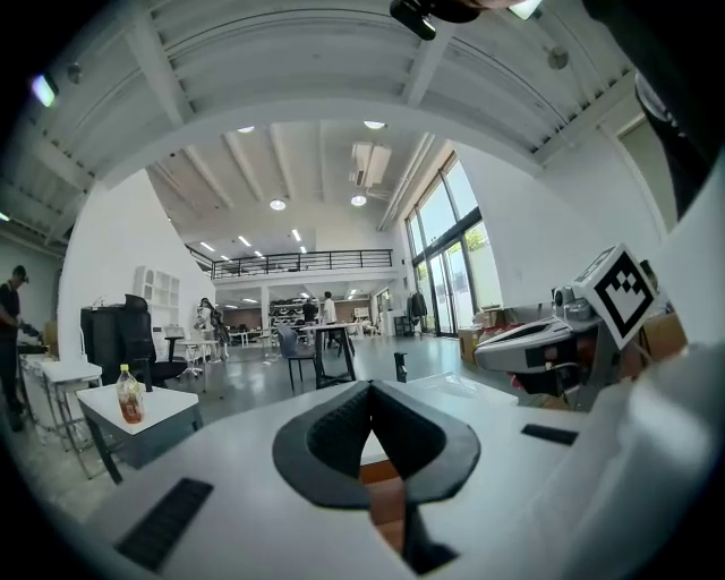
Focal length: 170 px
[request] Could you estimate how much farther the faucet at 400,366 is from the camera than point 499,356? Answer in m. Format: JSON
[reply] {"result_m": 0.54}
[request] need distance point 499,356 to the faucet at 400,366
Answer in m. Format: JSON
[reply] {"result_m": 0.60}
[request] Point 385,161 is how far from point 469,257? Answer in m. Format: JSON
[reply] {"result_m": 3.46}
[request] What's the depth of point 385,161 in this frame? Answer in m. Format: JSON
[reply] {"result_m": 4.06}
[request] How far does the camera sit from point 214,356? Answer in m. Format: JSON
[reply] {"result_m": 3.15}
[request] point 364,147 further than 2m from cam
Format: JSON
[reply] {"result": true}
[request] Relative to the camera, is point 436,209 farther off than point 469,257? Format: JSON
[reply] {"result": true}
